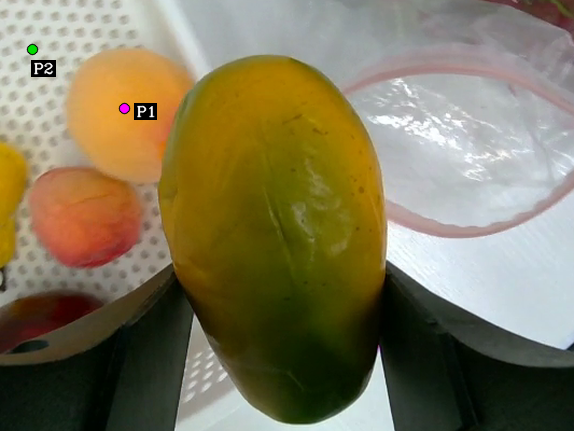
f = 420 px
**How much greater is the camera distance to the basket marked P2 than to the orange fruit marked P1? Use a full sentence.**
From the viewpoint, the basket marked P2 is farther than the orange fruit marked P1 by approximately 7.5 centimetres.

